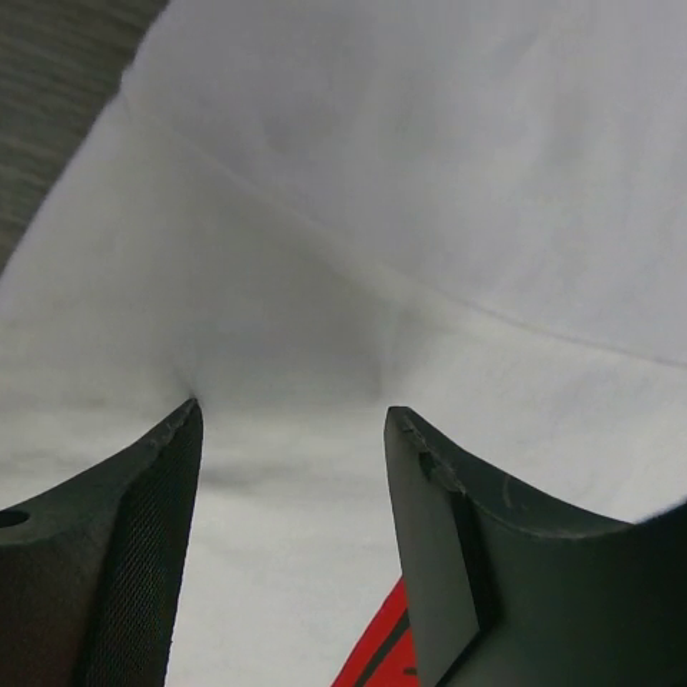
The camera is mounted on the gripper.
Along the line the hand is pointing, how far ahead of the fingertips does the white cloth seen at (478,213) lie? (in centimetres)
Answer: About 3.5 cm.
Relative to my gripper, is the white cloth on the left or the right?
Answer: Right.
